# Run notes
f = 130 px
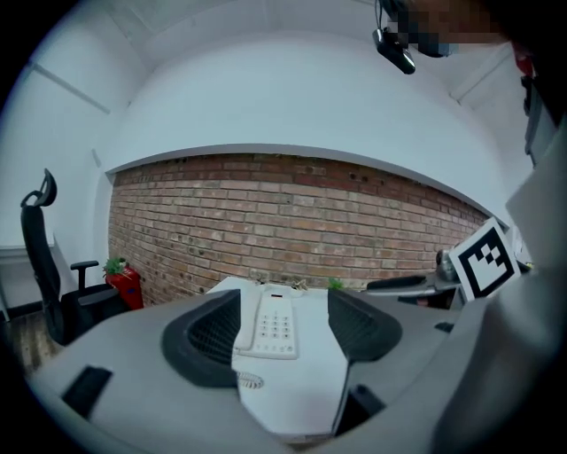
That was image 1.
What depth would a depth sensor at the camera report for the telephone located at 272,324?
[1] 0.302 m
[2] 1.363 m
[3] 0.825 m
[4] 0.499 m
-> [1] 0.302 m
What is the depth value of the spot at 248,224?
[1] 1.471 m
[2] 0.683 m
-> [2] 0.683 m
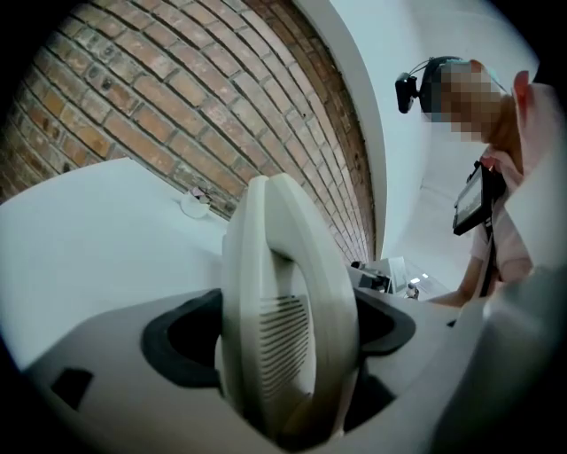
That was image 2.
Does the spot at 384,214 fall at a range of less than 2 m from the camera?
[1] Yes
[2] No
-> [1] Yes
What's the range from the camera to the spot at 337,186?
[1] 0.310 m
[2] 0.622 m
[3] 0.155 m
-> [2] 0.622 m
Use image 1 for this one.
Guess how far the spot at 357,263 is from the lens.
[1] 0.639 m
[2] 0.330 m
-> [1] 0.639 m
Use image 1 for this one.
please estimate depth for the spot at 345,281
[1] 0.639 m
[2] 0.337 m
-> [1] 0.639 m
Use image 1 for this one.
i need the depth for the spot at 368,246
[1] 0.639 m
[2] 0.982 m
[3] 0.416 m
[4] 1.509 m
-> [1] 0.639 m
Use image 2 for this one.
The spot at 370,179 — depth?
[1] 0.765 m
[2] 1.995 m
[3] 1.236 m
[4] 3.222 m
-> [1] 0.765 m
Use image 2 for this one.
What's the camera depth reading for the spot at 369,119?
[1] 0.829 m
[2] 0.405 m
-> [2] 0.405 m
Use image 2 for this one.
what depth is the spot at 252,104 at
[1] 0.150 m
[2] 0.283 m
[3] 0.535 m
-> [2] 0.283 m
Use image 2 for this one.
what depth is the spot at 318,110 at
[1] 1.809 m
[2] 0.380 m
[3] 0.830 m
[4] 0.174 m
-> [2] 0.380 m
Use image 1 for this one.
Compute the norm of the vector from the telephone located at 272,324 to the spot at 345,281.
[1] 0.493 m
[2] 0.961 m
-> [1] 0.493 m
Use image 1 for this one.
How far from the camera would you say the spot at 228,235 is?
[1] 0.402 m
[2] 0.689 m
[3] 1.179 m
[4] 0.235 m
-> [2] 0.689 m
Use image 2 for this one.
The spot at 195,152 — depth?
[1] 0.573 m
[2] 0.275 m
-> [2] 0.275 m
